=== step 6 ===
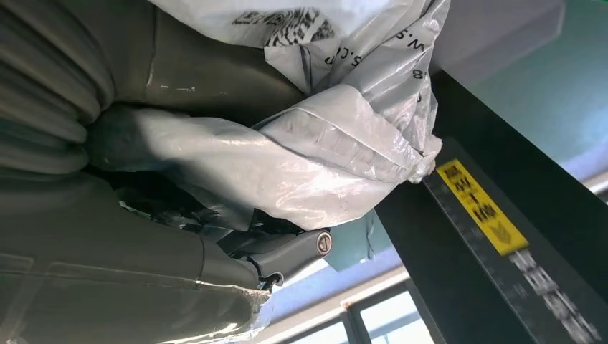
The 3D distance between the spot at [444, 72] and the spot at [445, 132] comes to 3.1 in.
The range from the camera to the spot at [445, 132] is 12.3 in.
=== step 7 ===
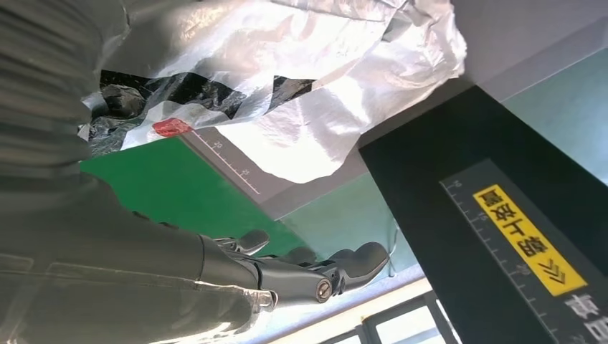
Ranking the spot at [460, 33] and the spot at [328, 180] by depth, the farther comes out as the spot at [328, 180].
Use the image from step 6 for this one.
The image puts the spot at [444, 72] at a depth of 13.6 in.
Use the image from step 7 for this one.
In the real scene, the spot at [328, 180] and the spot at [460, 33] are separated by 8.4 in, point to point.
